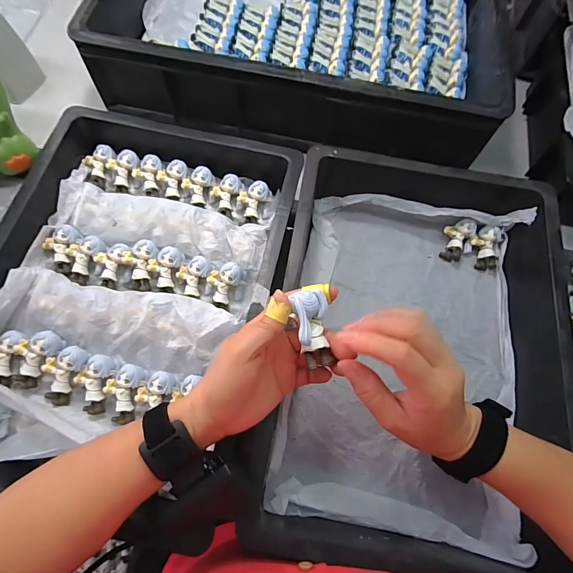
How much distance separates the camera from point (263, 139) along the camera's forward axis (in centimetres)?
56.0

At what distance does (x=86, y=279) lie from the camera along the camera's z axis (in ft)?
1.376

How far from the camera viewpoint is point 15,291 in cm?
37.7

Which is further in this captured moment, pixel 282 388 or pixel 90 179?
pixel 90 179

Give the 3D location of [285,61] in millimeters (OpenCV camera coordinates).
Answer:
(-4, -348, 573)

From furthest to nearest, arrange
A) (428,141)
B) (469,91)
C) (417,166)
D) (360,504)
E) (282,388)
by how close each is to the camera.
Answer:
(469,91) → (428,141) → (417,166) → (360,504) → (282,388)

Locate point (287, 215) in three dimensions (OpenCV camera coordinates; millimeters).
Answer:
(0, -80, 409)

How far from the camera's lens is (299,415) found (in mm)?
391

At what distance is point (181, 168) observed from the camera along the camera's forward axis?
468 mm

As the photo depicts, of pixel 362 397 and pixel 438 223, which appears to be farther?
pixel 438 223

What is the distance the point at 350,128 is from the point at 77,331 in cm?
44.8

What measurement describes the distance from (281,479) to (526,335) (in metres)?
0.330

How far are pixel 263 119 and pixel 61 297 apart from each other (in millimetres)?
371

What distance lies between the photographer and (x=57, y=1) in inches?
26.99

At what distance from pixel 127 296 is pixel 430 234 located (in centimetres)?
41.9

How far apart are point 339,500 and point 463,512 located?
0.138 meters

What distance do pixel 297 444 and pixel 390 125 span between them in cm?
43.7

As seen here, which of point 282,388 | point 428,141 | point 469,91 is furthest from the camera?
point 469,91

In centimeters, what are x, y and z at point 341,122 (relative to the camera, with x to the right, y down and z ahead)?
(7.6, -22.7, 50.8)

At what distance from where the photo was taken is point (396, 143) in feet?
1.690

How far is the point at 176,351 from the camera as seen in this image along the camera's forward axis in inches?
14.85

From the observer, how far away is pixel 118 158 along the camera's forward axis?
0.471 metres

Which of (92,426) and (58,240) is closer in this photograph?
(92,426)
